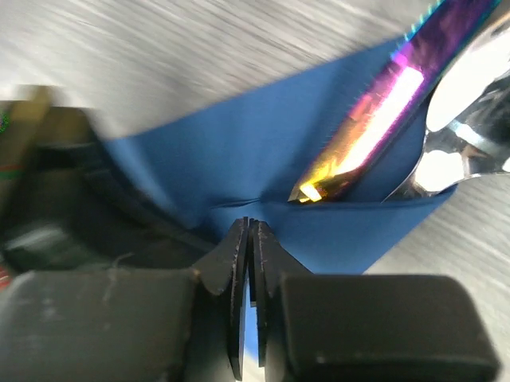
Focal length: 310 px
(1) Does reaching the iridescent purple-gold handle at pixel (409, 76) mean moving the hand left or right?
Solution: Right
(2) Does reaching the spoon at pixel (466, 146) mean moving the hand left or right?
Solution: Right
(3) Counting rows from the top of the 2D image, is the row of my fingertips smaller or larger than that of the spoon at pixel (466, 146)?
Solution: Larger
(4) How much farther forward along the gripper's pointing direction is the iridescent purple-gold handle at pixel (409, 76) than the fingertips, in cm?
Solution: ~1.4 cm
